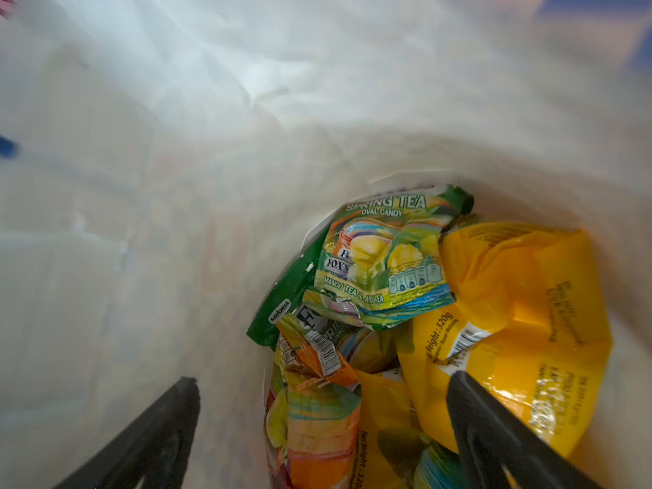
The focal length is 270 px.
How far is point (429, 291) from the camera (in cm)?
17.1
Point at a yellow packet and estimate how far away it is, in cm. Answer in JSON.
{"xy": [519, 270], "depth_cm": 14.9}
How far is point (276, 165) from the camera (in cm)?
17.4
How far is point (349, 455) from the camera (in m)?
0.172
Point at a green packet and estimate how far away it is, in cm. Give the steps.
Pixel: (381, 282)
Opposite edges: (372, 329), (401, 192)
Apparent size = √((401 - 372)² + (329 - 192)²) = 140 px
True size ≈ 11.2 cm
Distance from the camera = focal length × true size / apparent size = 270 × 11.2 / 140 = 21.6 cm
